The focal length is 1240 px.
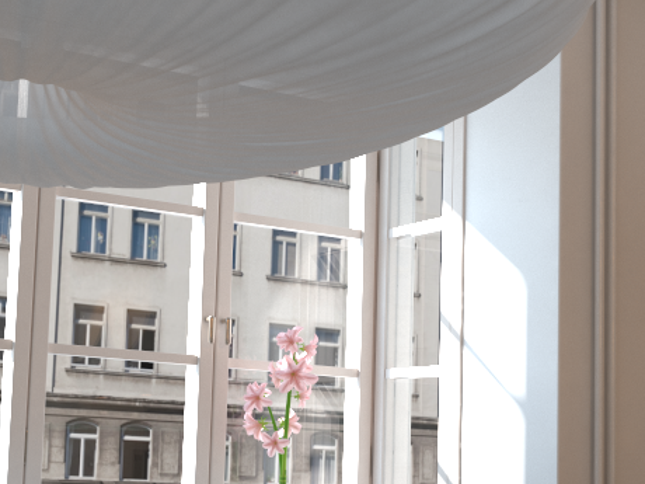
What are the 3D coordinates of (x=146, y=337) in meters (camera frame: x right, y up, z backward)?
(-7.63, -4.13, -53.36)

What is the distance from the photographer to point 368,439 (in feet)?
15.4

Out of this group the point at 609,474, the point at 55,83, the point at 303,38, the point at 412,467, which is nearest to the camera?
the point at 303,38

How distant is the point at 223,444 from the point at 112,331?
49820 mm

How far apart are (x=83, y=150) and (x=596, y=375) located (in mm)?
2618

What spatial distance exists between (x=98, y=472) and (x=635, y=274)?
4982 centimetres

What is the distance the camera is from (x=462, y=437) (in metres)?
4.29

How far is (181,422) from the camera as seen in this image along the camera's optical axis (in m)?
52.7

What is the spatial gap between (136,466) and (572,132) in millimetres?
49757

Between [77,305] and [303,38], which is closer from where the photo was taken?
[303,38]

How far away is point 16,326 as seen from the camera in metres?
3.96

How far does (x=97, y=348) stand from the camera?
13.5 feet

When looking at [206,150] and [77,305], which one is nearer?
[206,150]

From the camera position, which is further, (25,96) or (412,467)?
(412,467)

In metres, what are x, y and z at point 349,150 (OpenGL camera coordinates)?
(0.04, 0.13, -1.80)

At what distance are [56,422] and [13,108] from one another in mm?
52342

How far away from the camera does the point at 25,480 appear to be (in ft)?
12.8

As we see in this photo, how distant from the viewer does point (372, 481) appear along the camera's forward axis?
4.68 m

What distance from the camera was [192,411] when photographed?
18720 millimetres

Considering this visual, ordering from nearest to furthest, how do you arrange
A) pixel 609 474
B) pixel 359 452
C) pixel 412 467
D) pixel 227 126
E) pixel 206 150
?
1. pixel 227 126
2. pixel 206 150
3. pixel 609 474
4. pixel 359 452
5. pixel 412 467

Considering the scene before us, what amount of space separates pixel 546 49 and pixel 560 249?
8.12ft

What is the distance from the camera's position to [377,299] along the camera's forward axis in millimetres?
4779

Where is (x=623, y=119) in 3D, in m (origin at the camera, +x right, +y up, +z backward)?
(0.98, 0.39, -4.26)
